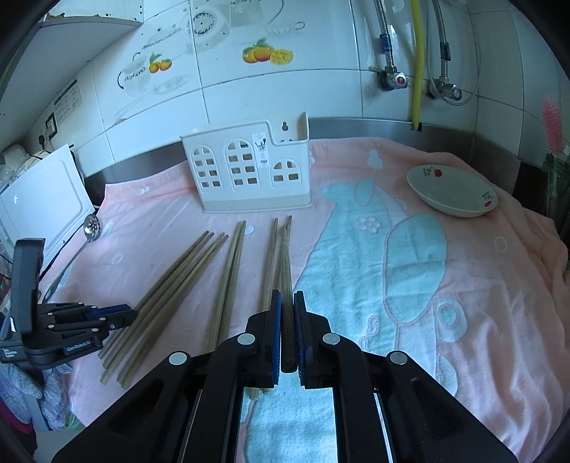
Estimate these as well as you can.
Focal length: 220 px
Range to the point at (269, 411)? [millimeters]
About 129 millimeters.
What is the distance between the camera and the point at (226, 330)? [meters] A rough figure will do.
About 0.19 meters.
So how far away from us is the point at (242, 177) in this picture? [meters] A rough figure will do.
About 0.31 meters.
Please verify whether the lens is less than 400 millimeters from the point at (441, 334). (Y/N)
Y.
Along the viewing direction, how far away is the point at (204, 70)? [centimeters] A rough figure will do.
About 33 centimeters.
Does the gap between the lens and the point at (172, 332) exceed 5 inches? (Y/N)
Y.
